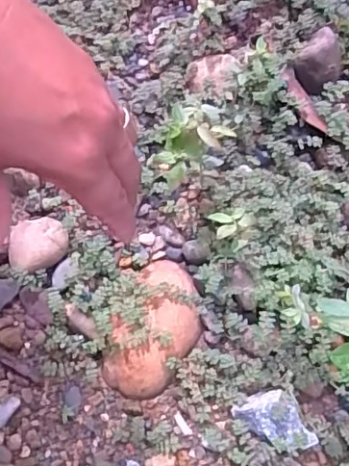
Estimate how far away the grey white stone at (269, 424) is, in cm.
50.6
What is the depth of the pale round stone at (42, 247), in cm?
55.1
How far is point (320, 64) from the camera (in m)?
0.568
